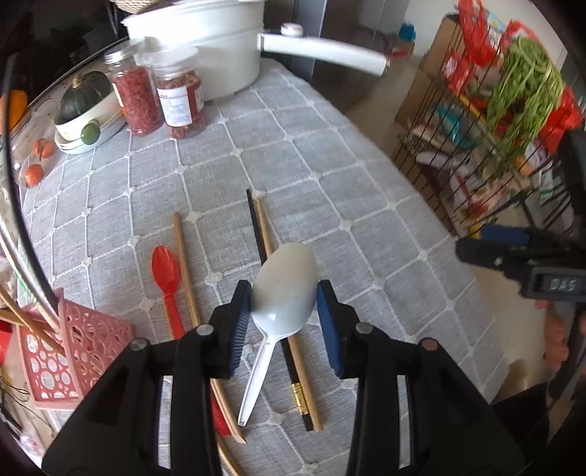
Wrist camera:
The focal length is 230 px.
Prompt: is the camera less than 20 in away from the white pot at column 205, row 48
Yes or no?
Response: yes

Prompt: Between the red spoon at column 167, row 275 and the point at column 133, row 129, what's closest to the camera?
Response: red spoon at column 167, row 275

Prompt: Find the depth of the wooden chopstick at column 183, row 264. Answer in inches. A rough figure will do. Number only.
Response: 8

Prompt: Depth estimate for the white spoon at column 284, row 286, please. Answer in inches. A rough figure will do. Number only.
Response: 4

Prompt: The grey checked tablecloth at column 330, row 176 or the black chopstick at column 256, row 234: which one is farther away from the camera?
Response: grey checked tablecloth

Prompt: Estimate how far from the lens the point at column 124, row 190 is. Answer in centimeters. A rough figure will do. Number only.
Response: 23

